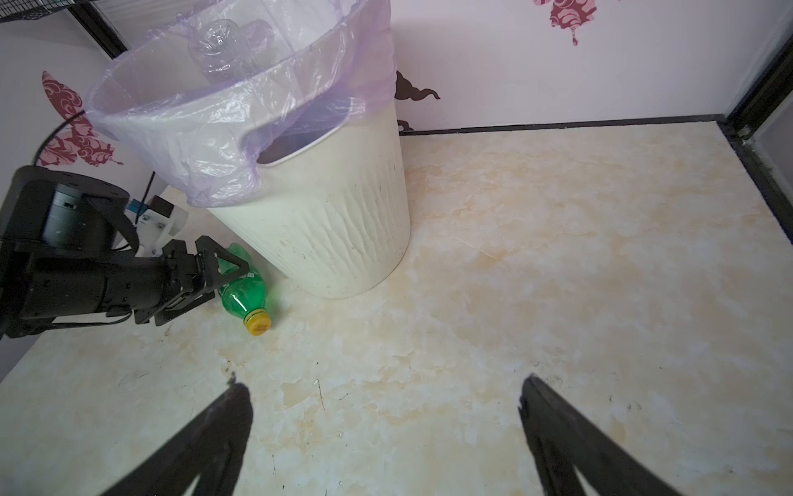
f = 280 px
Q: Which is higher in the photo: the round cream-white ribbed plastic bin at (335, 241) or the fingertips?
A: In the photo, the round cream-white ribbed plastic bin at (335, 241) appears higher than the fingertips.
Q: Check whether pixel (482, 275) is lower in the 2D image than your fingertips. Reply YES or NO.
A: NO.
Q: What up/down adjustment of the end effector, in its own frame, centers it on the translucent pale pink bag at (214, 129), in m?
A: The gripper's vertical error to the translucent pale pink bag at (214, 129), expressed in its own frame, is 0.066 meters up.
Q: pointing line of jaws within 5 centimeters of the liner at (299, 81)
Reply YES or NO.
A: NO
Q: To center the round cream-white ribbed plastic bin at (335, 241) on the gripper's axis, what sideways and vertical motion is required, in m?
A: The gripper should go 0.048 meters to the left and 0.048 meters down.
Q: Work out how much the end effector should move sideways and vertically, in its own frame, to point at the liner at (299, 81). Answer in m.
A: The sideways and vertical offset from the gripper's axis to the liner at (299, 81) is 0.050 meters to the left and 0.090 meters up.
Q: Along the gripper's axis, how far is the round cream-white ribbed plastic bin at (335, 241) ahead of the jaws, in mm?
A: Approx. 196 millimeters.
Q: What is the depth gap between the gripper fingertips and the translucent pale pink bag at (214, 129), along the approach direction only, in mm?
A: Something like 112 millimeters.
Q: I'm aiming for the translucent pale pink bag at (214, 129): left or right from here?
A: Hmm, left.
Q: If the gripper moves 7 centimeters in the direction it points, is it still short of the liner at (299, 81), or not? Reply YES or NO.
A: YES
